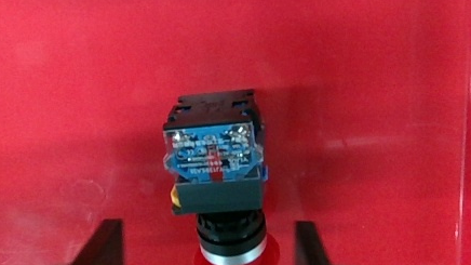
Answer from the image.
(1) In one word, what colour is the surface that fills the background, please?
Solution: Red
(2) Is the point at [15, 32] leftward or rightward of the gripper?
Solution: Left
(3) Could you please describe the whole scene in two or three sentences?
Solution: A dark electrical switch or push-button component with a clear-covered blue section lies on a shiny red surface. Its round end, with a silvery ring, points towards the bottom of the photo. Two blurry dark gripper fingers are visible at the bottom edge, on either side of it.
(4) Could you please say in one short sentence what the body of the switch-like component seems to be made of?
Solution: It seems to be made mostly of plastic.
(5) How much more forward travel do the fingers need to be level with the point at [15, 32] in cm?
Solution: 1.2 cm
